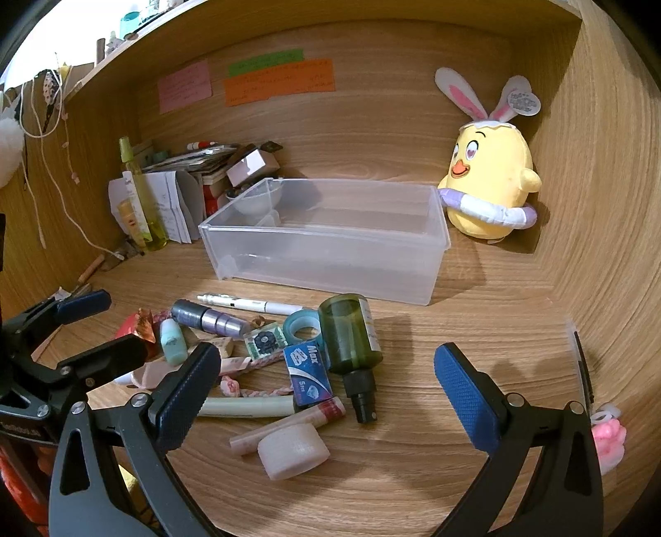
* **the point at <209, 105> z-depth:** 38.6 centimeters
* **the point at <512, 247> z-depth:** 31.0 centimeters
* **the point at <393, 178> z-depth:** 42.5 centimeters
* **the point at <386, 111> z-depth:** 35.5 centimeters
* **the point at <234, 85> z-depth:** 35.8 centimeters
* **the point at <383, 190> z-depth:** 33.2 centimeters
